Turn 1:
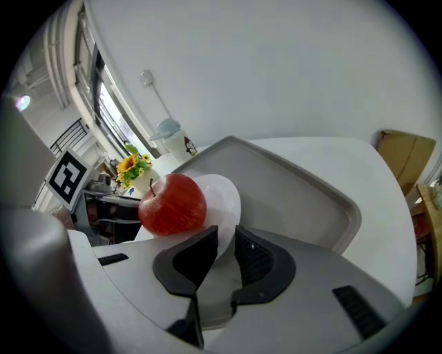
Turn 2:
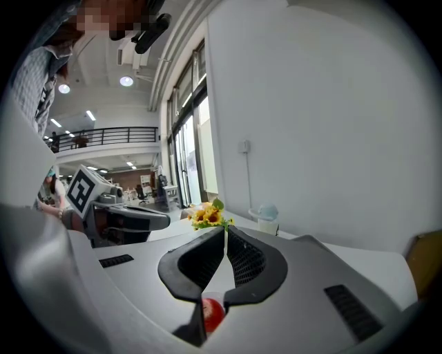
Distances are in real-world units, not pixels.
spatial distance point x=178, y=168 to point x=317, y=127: 345 cm
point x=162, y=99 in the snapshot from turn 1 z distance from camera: 48 cm
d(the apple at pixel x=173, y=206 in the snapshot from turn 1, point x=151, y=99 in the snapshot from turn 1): 77 cm
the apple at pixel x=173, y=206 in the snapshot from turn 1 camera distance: 11 cm
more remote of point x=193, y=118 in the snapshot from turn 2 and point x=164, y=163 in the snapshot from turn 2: point x=164, y=163 in the snapshot from turn 2
